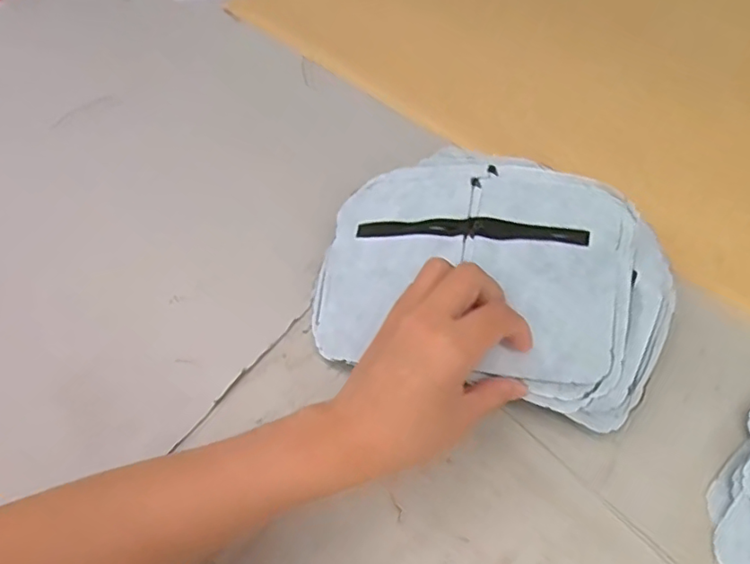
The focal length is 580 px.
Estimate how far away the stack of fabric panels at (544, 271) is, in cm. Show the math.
Edges: (335, 234), (670, 326)
Actual size ≈ 23.4 cm
Size in the image = √((670 − 335)² + (326 − 234)²) = 347 px
Distance from the camera = focal length × actual size / size in the image = 580 × 23.4 / 347 = 39.1 cm
